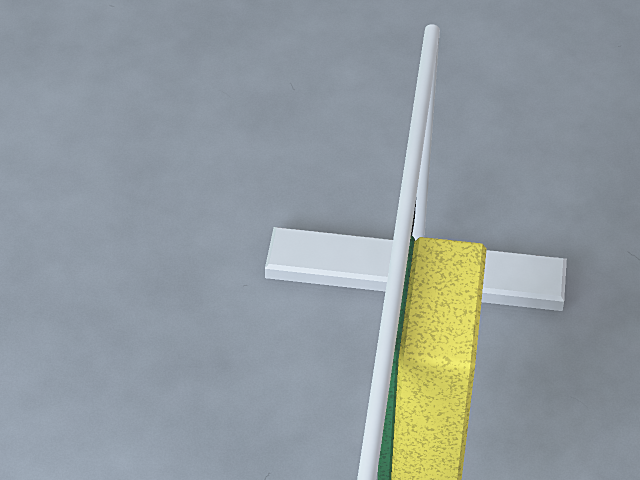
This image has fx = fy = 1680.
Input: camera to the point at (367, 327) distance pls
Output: 88.8 centimetres
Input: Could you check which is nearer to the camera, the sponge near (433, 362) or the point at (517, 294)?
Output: the sponge near (433, 362)
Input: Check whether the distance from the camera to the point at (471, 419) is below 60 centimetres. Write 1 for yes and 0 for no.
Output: 0
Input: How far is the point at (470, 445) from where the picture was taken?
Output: 83.9 centimetres
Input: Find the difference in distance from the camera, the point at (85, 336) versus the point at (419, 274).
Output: 19.2 centimetres
